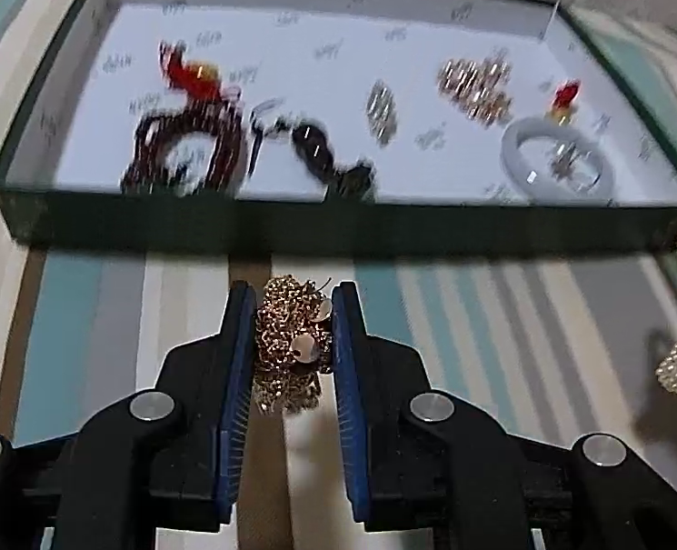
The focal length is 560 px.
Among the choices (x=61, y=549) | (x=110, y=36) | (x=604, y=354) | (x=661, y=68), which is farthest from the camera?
(x=661, y=68)

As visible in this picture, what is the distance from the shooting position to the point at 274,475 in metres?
0.171

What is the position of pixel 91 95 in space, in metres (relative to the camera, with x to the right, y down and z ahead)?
(-0.129, -0.091, 0.261)

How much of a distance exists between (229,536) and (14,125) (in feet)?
0.573

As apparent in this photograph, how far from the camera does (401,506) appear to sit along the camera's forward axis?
0.227 feet

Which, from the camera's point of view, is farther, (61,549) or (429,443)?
(429,443)

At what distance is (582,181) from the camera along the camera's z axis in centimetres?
28.5

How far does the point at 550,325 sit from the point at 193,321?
0.473 ft

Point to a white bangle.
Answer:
(554, 158)

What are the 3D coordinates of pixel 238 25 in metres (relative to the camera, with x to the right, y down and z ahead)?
(-0.062, -0.155, 0.323)

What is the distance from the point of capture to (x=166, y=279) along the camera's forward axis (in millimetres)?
207

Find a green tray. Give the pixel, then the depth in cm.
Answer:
[295,226], 20.8 cm

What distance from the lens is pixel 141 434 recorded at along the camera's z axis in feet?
0.235

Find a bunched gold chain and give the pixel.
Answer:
(291, 345)

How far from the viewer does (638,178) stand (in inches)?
11.67

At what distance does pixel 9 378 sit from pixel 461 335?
167 millimetres

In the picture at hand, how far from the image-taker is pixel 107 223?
0.640 feet

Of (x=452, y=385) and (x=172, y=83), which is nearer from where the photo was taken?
(x=452, y=385)

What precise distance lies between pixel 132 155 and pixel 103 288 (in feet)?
0.241

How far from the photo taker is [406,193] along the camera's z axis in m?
0.258
